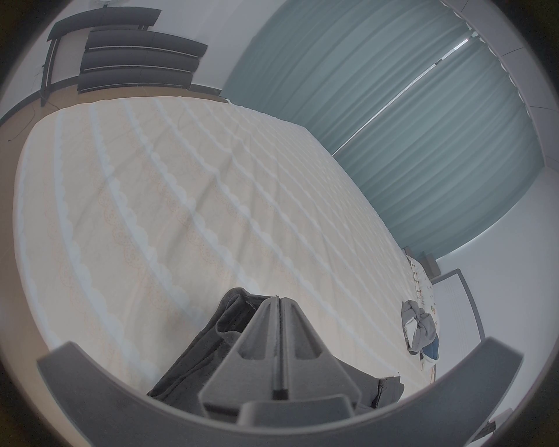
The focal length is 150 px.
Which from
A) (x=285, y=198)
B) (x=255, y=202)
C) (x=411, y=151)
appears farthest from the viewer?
(x=411, y=151)

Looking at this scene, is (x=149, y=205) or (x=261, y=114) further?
(x=261, y=114)

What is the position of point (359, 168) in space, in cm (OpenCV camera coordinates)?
(78.9, -54.8, 133.2)

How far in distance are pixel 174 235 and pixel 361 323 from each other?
40.6 cm

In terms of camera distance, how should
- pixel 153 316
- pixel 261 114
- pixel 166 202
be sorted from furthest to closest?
pixel 261 114 → pixel 166 202 → pixel 153 316

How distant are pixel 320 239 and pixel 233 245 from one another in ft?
0.718

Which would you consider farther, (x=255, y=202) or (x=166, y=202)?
(x=255, y=202)

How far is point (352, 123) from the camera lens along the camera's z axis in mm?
1186

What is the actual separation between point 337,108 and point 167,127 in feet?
5.050

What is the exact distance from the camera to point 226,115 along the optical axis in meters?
0.408

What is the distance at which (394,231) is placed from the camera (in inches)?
55.67

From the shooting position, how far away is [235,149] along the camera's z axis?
1.100ft

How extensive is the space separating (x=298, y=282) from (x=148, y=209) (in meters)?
0.247

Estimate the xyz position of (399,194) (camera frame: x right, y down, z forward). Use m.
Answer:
(1.194, -0.290, 1.245)

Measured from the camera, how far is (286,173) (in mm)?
428

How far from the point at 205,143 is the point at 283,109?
159.0 centimetres

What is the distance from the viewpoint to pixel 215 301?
15.5 cm

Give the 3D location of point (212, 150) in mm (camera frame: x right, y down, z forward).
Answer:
(-141, -153, 282)

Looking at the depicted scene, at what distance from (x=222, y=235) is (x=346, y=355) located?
313 millimetres

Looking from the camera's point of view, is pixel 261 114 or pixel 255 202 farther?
pixel 261 114

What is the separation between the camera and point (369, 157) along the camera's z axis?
4.095 ft

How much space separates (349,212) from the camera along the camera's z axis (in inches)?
23.75

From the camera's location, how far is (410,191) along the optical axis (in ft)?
3.847
